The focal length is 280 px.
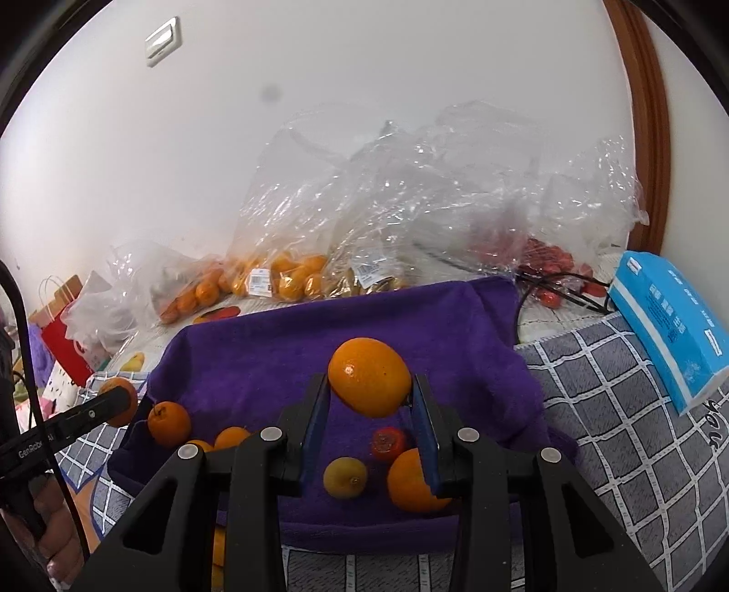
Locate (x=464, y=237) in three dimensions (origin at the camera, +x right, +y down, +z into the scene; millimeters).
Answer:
(94, -72, 259)

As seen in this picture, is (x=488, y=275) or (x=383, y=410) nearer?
(x=383, y=410)

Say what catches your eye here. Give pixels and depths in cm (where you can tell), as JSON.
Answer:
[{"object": "blue tissue pack", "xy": [670, 324]}, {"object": "orange", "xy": [410, 481], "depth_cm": 12.7}, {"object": "stem", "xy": [160, 411], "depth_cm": 18.0}, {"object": "red paper bag", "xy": [64, 346]}, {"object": "small red fruit", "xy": [388, 441], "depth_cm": 15.7}, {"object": "yellow fruit", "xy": [345, 477], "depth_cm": 14.0}]

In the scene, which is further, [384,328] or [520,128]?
[384,328]

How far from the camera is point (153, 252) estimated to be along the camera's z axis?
1.035ft

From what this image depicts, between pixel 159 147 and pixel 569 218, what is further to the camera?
pixel 159 147

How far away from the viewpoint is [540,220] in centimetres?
29.3

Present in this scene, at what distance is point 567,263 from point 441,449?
0.292 metres

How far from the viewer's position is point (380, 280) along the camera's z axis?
0.308 meters

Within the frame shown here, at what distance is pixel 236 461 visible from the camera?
0.206 feet

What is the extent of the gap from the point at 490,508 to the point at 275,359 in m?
0.248

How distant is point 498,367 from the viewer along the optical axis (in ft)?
0.560

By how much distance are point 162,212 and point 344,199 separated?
37.5 centimetres

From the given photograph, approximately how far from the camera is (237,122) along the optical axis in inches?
12.54

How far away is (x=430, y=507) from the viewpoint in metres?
0.118

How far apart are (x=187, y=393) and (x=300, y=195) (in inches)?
10.79

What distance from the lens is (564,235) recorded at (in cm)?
27.9

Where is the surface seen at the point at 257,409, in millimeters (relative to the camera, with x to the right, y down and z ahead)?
(-97, 85, 218)
